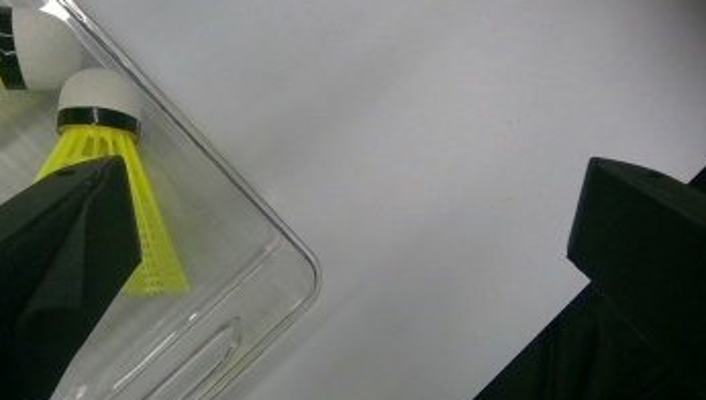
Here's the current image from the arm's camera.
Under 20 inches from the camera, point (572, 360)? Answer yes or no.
Yes
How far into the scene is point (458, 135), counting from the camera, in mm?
Approximately 211 millimeters
